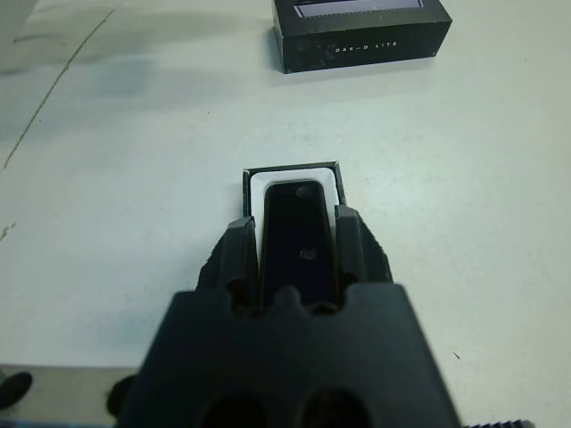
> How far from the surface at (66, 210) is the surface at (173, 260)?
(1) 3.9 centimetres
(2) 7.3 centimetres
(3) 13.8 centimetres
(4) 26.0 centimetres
2
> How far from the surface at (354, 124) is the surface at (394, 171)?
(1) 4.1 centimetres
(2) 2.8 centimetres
1
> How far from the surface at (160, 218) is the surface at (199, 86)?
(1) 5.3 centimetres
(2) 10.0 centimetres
2
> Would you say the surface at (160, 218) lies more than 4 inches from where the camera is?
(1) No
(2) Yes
2
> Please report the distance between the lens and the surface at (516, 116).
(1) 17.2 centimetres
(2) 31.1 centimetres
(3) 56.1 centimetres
1
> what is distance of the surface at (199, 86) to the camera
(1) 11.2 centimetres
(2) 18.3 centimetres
2
